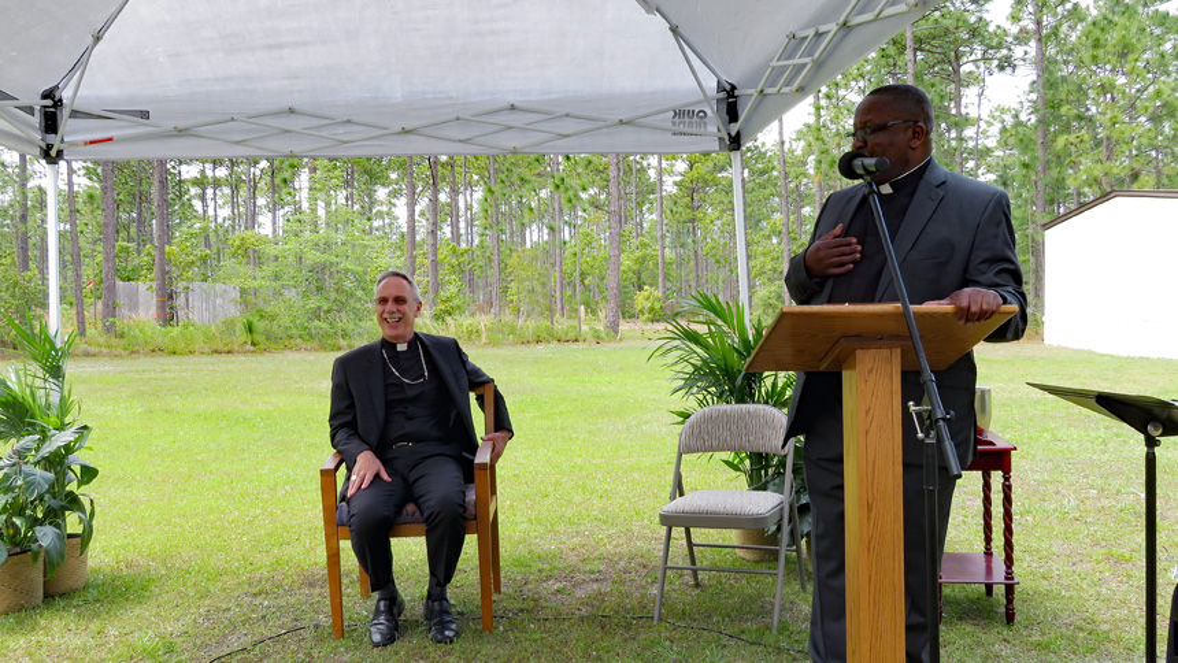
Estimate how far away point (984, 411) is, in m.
4.008
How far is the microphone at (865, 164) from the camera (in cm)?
203.7
